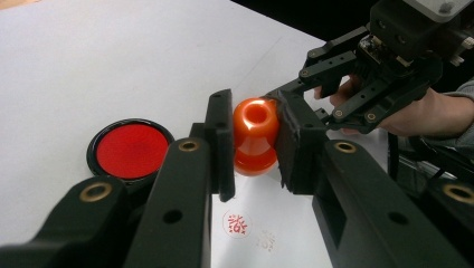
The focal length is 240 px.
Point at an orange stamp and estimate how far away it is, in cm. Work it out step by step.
Position in the image: (255, 135)
Edge pixels: (255, 97), (257, 174)
Span in pixels = √((257 − 255)² + (174 − 97)²) = 77 px
Actual span ≈ 3.3 cm
Depth = focal length × actual span / span in pixels = 240 × 3.3 / 77 = 10.3 cm
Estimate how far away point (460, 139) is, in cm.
24.0
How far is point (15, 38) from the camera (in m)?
0.268
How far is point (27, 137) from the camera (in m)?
0.196
